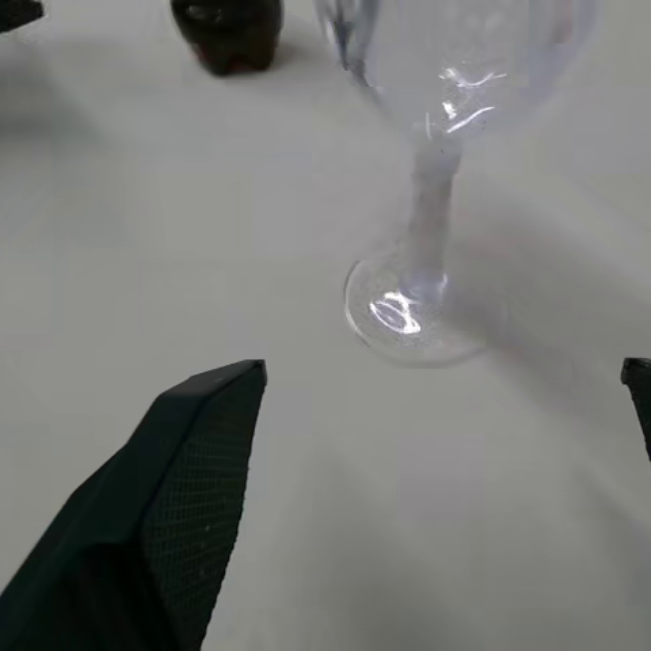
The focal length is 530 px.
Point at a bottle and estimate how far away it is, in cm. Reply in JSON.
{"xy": [231, 34], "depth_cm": 31.5}
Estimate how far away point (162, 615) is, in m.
0.060
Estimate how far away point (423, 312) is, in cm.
23.7
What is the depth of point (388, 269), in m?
0.251
